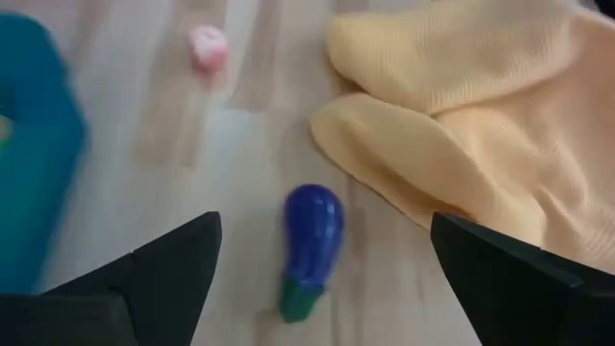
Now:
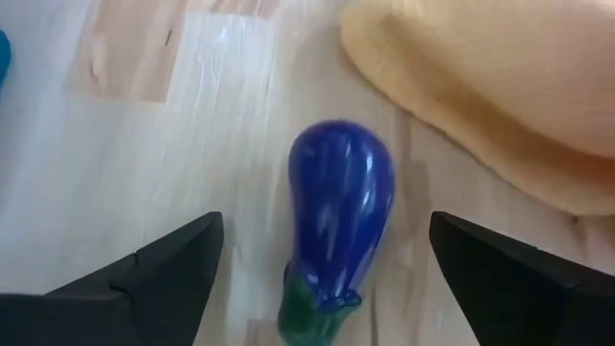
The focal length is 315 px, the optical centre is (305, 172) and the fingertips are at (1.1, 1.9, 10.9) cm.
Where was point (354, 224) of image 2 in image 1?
[323, 245]
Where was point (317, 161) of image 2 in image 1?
[300, 209]
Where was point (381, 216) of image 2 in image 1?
[338, 241]
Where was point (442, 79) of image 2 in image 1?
[371, 158]
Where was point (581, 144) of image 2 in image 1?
[443, 198]
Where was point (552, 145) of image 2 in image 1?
[433, 198]
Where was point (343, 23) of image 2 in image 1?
[312, 122]
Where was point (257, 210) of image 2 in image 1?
[260, 239]
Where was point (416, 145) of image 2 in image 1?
[358, 197]
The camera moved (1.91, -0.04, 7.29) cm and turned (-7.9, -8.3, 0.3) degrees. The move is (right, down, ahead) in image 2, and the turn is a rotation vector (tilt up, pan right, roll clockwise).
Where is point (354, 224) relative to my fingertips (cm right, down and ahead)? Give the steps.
Match in image 1: (323, 245)
Lens distortion: small
Without the rotation = (323, 245) rotated by (7.9, 8.3, -0.3) degrees = (369, 201)
Shift in y = 201 − 224 = -23 px
Pixels from centre = 201 − 172 = 29 px
Depth = (focal length × move down − pixels from centre × move ahead) / shift = (315 × (-0.04) − 29 × 7.29) / (-23) = (-12.6 − 211.41) / (-23) = -224.01 / (-23) = 9.7 cm
Right of the camera = (x − centre x) × depth / focal length = (354 − 305) × 9.7 / 315 = 1.5 cm
Down from the camera = (y − centre y) × depth / focal length = (224 − 172) × 9.7 / 315 = 1.6 cm
From the fingertips = (right, down, depth) − fingertips = (1.5, 1.6, 9.7) − (1.1, 1.9, 10.9) = (0.4, -0.3, -1.2) cm
Between the fingers? yes
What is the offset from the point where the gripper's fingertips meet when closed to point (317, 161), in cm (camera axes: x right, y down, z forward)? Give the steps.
Match in image 1: (300, 209)
Lens distortion: small
Without the rotation = (300, 209) rotated by (7.9, 8.3, -0.3) degrees = (346, 165)
Shift in x = 346 − 317 = 29 px
Pixels from centre = 346 − 305 = 41 px
Depth = (focal length × move right − pixels from centre × move ahead) / shift = (315 × 1.91 − 41 × 7.29) / 29 = (601.65 − 298.89) / 29 = 302.76 / 29 = 10.4 cm
Right of the camera = (x − centre x) × depth / focal length = (317 − 305) × 10.4 / 315 = 0.4 cm
Down from the camera = (y − centre y) × depth / focal length = (161 − 172) × 10.4 / 315 = -0.4 cm
From the fingertips = (right, down, depth) − fingertips = (0.4, -0.4, 10.4) − (1.1, 1.9, 10.9) = (-0.7, -2.3, -0.5) cm
Between the fingers? no
